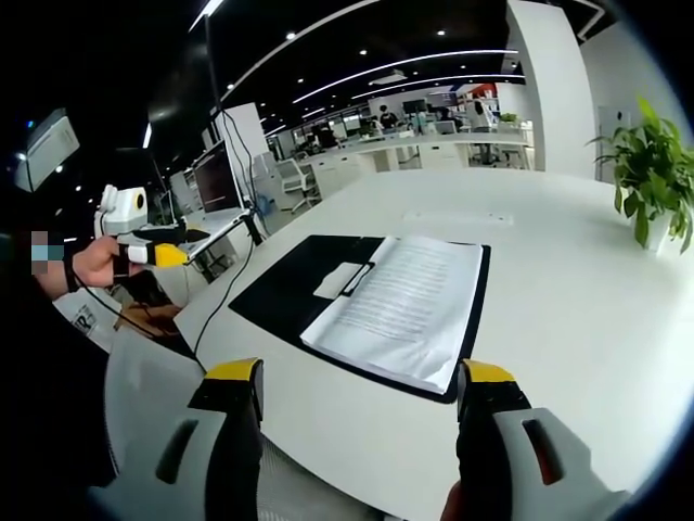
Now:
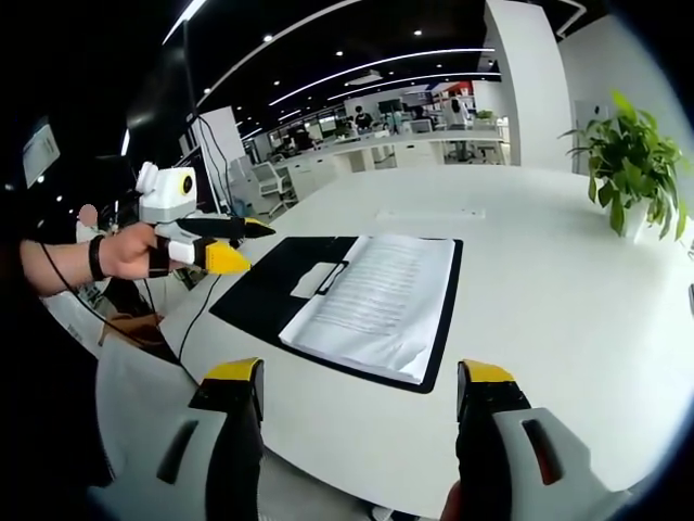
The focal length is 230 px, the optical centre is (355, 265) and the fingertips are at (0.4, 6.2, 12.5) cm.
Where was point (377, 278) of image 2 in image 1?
[404, 281]
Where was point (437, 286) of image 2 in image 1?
[465, 292]
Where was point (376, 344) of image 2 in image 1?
[402, 351]
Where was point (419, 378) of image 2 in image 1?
[443, 388]
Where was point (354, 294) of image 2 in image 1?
[379, 297]
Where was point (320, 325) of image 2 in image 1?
[344, 327]
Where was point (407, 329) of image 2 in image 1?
[433, 336]
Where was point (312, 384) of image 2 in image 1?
[332, 389]
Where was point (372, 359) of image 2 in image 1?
[398, 367]
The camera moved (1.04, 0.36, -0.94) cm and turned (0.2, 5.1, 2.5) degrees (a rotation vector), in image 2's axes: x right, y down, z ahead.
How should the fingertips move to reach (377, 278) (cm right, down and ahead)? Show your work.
Match in image 1: (404, 281)
Lens distortion: small
With the camera's turn undone = (404, 281) rotated by (-0.2, -5.1, -2.5) degrees = (384, 280)
Parallax in x = 384 − 377 = 7 px, too small to triangulate
Depth ≈ 38.0 cm
Right of the camera = (x − centre x) × depth ÷ focal length = (377 − 355) × 38.0 ÷ 230 = 3.6 cm
Down from the camera = (y − centre y) × depth ÷ focal length = (278 − 265) × 38.0 ÷ 230 = 2.1 cm
Offset = (right, down, depth) − fingertips = (3.6, 2.1, 38.0) − (0.4, 6.2, 12.5) = (3.2, -4.1, 25.5) cm
If I closed now, would that point be between the fingertips? no
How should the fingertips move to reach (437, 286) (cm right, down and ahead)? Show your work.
Match in image 1: (465, 292)
Lens distortion: small
With the camera's turn undone = (465, 292) rotated by (-0.2, -5.1, -2.5) degrees = (442, 288)
Parallax in x = 442 − 437 = 5 px, too small to triangulate
Depth ≈ 33.6 cm
Right of the camera ≈ 12.6 cm
Down from the camera ≈ 3.2 cm
Offset = (right, down, depth) − fingertips = (12.6, 3.2, 33.6) − (0.4, 6.2, 12.5) = (12.2, -3.0, 21.1) cm
If I closed now, would that point be between the fingertips? no
